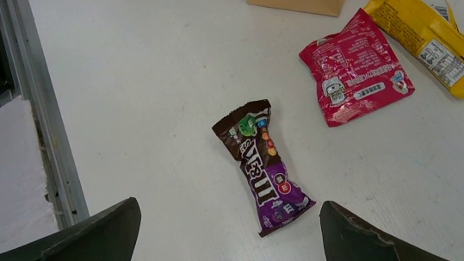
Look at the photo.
**Along the approach direction, how far is the yellow packet located at (429, 32) past the fingertips? I need it in centimeters. Don't use digits.**
twenty-one centimetres

**Operator question: is the yellow packet located at (429, 32) to the gripper's left in this view?**
no

**Q: how far are the fingertips from the pink packet located at (355, 78)? I need it in centimeters. Don't use digits.**
twenty-four centimetres

